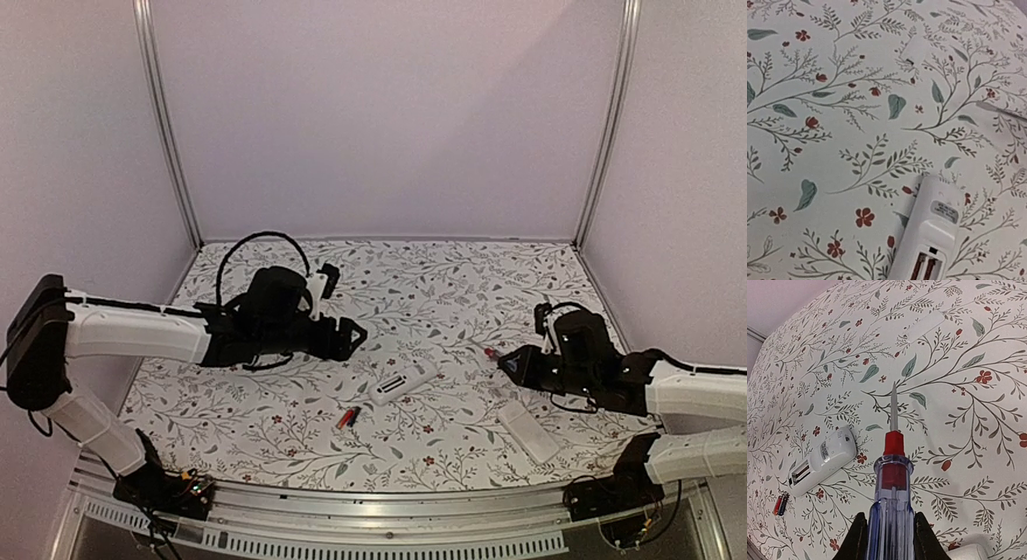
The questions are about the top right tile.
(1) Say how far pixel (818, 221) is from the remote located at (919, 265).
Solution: ~3.3 in.
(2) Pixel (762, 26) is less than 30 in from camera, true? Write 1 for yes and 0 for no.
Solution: 1
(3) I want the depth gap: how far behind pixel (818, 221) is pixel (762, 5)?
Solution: ~3.4 in.
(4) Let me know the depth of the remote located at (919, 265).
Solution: ~8.6 in.
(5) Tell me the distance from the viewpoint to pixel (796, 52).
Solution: ~11.6 in.
